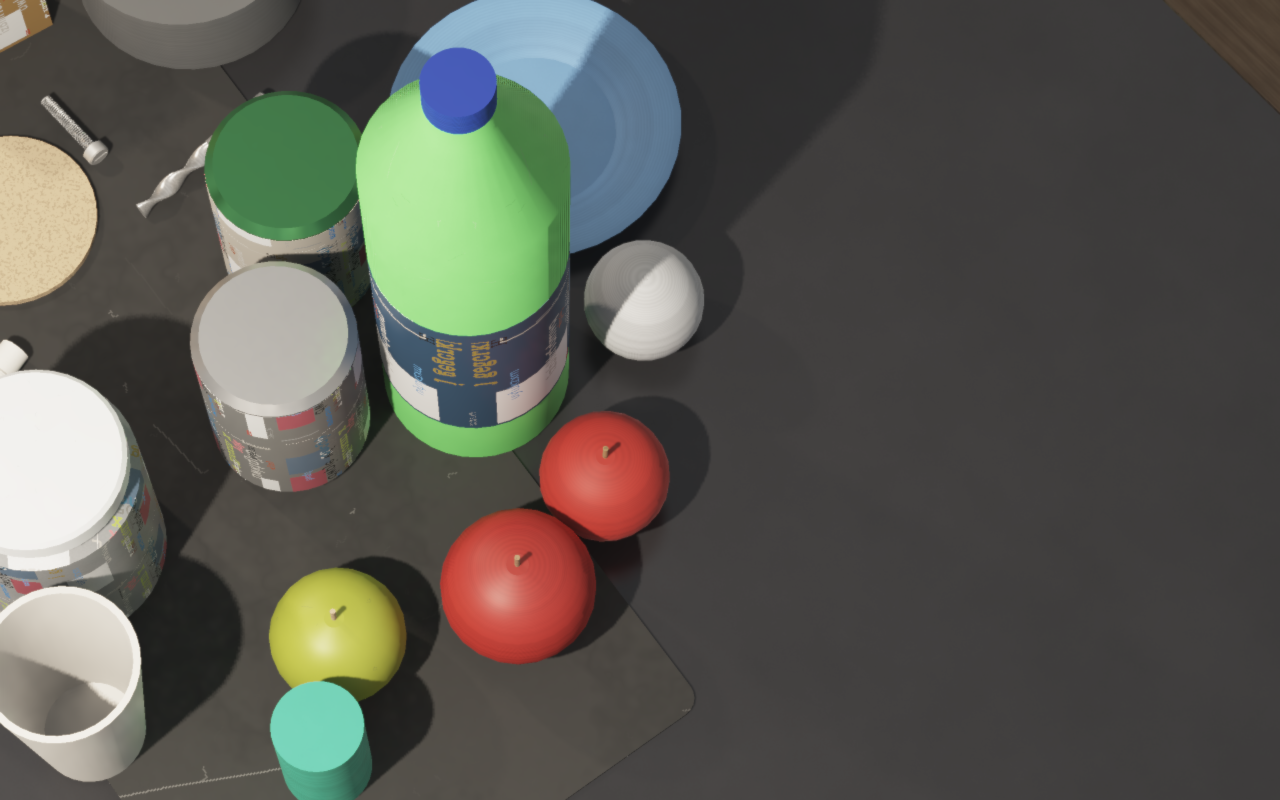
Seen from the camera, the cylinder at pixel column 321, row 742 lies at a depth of 1.43 m.
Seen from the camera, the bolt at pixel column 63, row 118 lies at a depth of 1.60 m.
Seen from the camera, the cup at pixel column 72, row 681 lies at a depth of 1.50 m.
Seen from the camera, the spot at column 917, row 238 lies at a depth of 1.60 m.
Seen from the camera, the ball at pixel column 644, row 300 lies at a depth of 1.53 m.
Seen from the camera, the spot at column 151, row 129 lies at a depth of 1.61 m.
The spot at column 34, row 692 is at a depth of 1.48 m.
